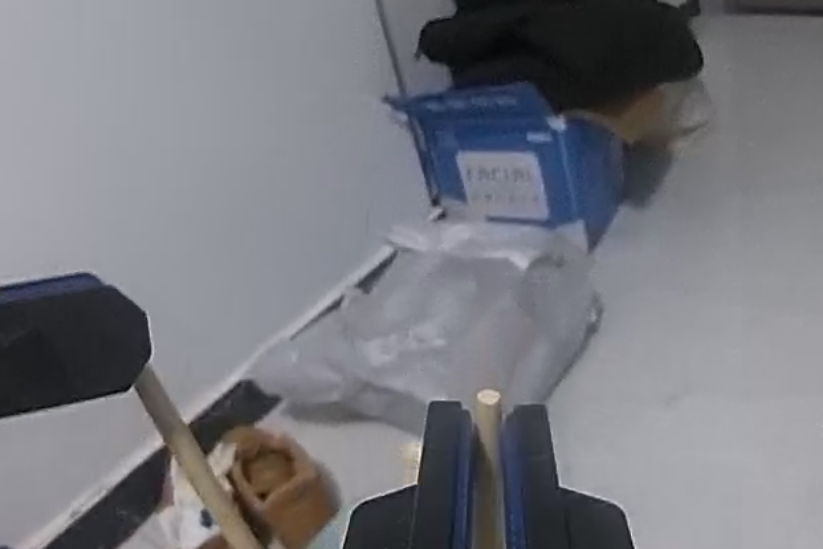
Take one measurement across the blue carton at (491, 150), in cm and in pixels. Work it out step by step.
Actual span ≈ 38.3 cm
Opposite edges: (413, 132), (622, 180)
Span in the image = √((622 - 413)² + (180 - 132)²) = 214 px
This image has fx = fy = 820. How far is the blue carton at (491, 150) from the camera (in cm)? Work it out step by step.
Distance = focal length · actual span / span in the image = 820 · 38.3 / 214 = 146.8 cm
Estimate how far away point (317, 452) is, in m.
1.10
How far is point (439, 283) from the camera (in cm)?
117.3
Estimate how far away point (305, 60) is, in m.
1.22
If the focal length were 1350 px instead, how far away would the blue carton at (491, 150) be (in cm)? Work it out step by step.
Distance = focal length · actual span / span in the image = 1350 · 38.3 / 214 = 241.6 cm
